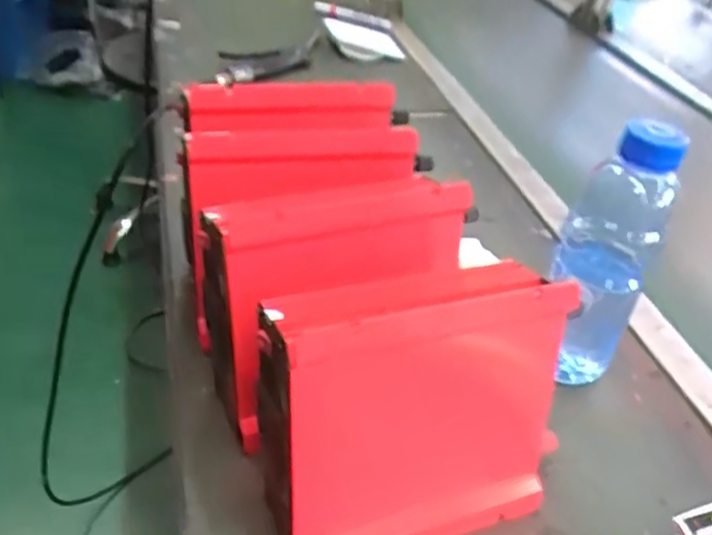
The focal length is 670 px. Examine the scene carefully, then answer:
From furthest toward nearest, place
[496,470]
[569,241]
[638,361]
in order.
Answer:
[638,361], [569,241], [496,470]

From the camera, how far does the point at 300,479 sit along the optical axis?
0.369 meters

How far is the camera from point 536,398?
411 millimetres

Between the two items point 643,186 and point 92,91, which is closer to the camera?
point 643,186

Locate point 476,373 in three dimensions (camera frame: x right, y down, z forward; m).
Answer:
(0.070, 0.061, 0.385)

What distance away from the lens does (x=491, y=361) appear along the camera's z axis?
385mm

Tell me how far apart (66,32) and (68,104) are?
0.723 ft

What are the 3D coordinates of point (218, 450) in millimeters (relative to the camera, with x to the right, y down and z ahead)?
(-94, 124, 455)

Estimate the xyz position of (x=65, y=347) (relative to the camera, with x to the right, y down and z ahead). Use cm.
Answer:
(-56.5, 15.5, 129.9)

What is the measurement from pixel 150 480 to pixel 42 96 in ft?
3.230

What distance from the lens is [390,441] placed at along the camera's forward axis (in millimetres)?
385

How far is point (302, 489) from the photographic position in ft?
1.219

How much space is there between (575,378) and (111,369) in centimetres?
103.0

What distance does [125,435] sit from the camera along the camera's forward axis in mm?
1238

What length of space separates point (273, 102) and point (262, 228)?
0.155 meters

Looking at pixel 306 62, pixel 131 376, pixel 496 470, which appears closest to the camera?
pixel 496 470

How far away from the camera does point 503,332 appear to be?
37.5 cm

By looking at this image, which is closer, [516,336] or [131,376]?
[516,336]

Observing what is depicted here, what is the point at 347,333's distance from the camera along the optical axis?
327mm

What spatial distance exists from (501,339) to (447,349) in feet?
0.113

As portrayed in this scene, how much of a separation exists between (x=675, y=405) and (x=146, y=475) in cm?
98.9

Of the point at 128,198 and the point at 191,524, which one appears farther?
the point at 128,198

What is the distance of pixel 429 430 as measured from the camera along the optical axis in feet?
1.292
